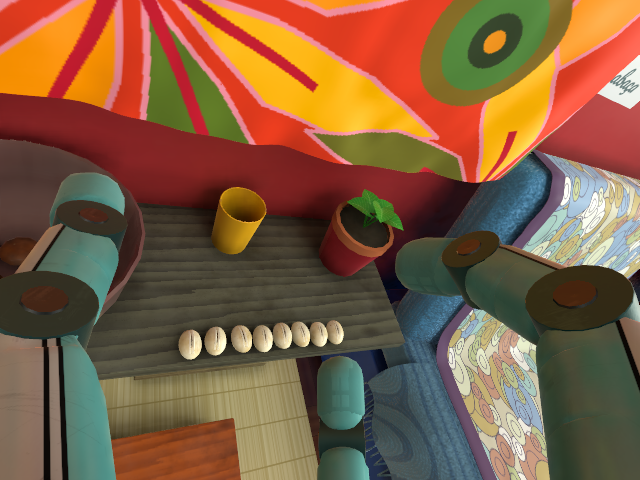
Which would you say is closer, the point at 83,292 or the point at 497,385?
the point at 83,292

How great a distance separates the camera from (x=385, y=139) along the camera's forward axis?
351 mm

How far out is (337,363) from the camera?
14.5 centimetres

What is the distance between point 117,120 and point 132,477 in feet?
1.929

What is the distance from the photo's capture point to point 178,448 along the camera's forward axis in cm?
68.5

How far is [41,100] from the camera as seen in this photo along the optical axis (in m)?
0.401

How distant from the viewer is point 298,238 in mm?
652

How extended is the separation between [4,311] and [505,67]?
1.198 ft

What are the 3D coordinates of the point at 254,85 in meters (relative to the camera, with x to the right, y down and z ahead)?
(-0.048, -0.113, 0.270)

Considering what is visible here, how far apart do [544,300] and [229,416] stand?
95.4 cm

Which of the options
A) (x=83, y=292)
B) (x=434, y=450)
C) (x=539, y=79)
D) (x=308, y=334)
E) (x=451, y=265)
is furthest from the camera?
(x=434, y=450)

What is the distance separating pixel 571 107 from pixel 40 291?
1.518 feet

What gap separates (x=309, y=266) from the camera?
2.045 ft

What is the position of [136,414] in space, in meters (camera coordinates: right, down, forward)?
(-0.406, 0.386, 0.816)

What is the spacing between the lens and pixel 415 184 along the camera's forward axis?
2.276ft

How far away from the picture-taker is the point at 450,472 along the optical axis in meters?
0.636

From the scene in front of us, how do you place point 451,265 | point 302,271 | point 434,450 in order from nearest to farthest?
point 451,265, point 302,271, point 434,450

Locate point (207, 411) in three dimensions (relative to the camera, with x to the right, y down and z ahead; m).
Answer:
(-0.268, 0.409, 0.879)

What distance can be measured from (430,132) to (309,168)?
0.863 feet

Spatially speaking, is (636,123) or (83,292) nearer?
(83,292)

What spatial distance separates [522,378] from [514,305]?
2.849ft

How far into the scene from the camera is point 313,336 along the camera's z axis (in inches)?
20.82

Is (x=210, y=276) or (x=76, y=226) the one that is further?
(x=210, y=276)
